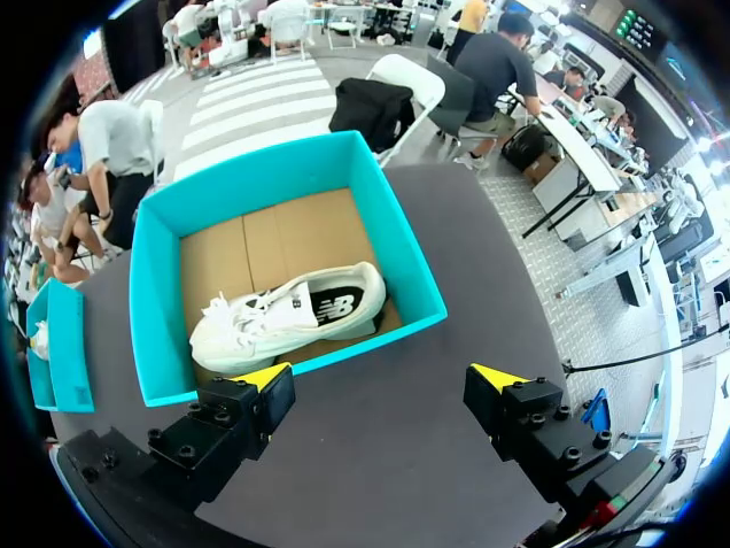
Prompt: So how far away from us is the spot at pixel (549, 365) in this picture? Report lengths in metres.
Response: 0.370

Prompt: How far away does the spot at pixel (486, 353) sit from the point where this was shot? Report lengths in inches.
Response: 14.5

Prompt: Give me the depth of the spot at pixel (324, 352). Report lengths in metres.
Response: 0.342

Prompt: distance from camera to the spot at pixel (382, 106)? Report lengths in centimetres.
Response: 79.8

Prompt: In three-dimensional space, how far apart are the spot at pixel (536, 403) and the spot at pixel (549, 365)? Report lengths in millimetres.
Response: 477

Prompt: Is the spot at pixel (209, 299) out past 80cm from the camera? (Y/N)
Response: N

